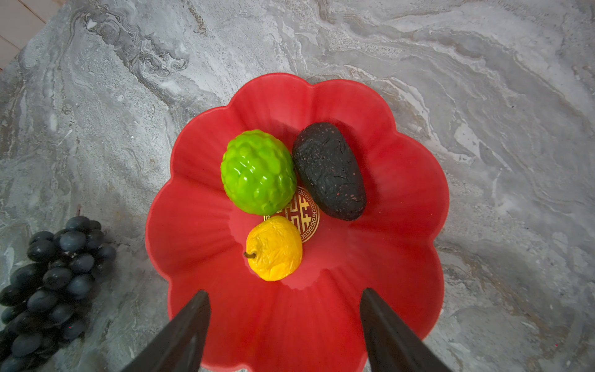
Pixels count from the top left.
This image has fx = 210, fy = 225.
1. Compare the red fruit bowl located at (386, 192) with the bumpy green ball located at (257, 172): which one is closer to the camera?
the bumpy green ball
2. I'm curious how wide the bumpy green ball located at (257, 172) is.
0.06 m
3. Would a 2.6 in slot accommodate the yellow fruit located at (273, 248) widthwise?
yes
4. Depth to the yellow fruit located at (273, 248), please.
0.16 m
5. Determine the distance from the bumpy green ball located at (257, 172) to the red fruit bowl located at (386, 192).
0.12 m
